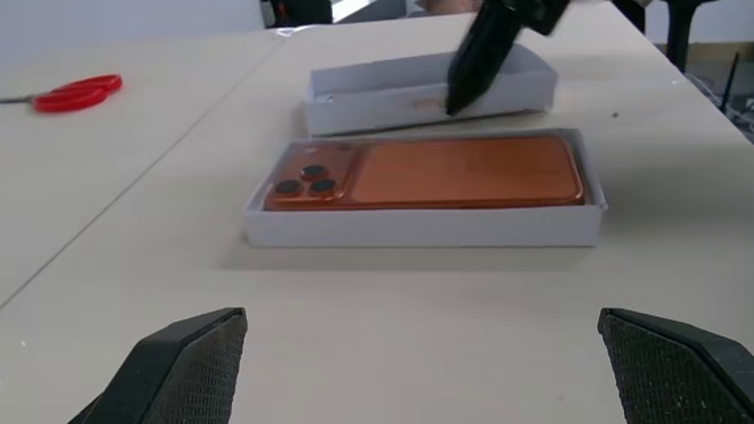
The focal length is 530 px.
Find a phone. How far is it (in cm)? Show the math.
Pixel: (509, 171)
Endpoints: (275, 177), (578, 170)
Size in the image = sqrt((578 - 275)^2 + (177 - 170)^2) = 303 px
Physical size ≈ 16.4 cm
Depth = focal length * physical size / size in the image = 530 * 16.4 / 303 = 28.7 cm
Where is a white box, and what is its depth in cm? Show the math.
Pixel: (399, 92)
Endpoints: (305, 103), (555, 75)
Size in the image = sqrt((555 - 305)^2 + (103 - 75)^2) = 252 px
Physical size ≈ 18.0 cm
Depth = focal length * physical size / size in the image = 530 * 18.0 / 252 = 37.9 cm
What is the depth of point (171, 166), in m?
0.386
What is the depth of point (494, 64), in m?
0.322
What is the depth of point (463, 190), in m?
0.262
